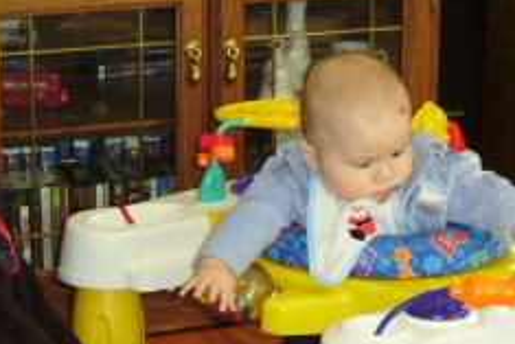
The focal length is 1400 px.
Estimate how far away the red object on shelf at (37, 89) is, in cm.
261.6
